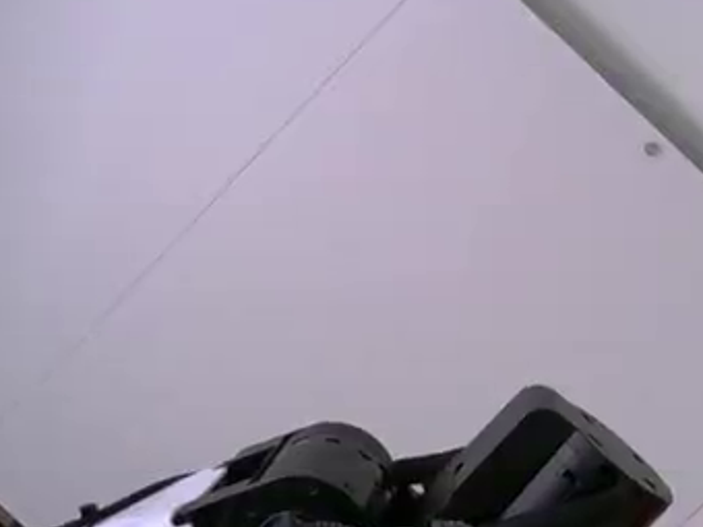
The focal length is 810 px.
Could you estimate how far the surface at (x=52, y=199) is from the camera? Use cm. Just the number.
88.1
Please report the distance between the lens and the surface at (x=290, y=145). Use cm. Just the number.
86.4
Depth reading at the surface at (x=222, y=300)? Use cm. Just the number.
86.7
